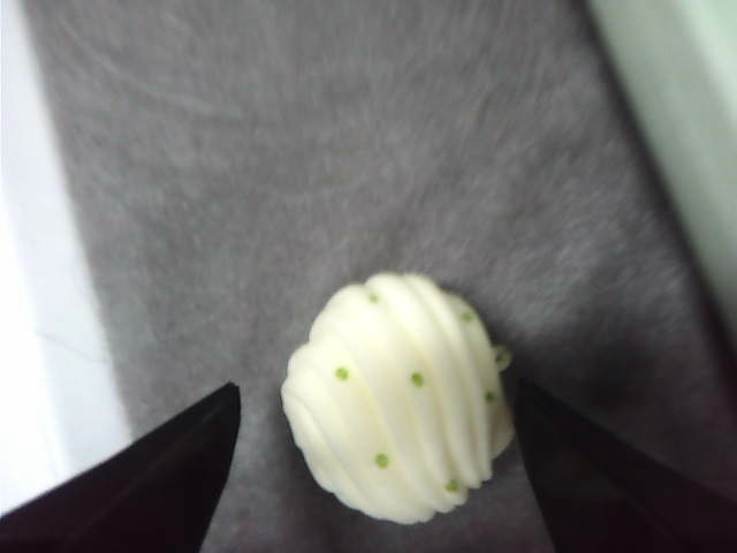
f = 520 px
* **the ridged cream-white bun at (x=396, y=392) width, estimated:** 5.0 cm
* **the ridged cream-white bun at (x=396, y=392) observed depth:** 11.0 cm
